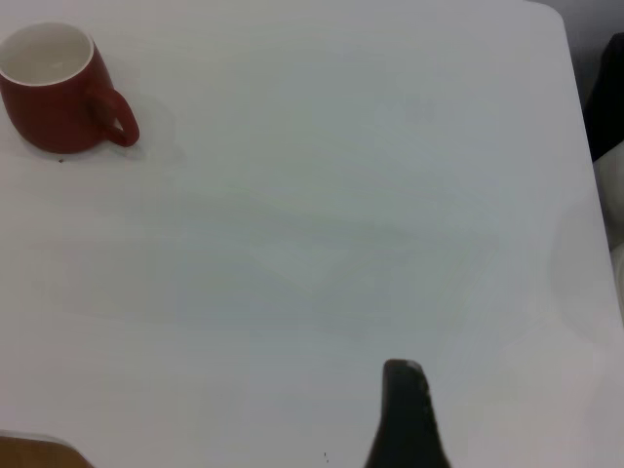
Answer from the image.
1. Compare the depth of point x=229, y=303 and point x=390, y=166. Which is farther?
Point x=390, y=166.
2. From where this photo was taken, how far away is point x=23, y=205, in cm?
52.7 centimeters.
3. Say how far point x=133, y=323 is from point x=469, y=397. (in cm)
27.3 centimeters.
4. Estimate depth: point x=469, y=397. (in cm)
46.8 centimeters.
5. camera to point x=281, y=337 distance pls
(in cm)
48.1 centimeters.
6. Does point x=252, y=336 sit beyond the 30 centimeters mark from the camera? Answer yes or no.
Yes.
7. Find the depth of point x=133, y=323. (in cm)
48.0 centimeters.
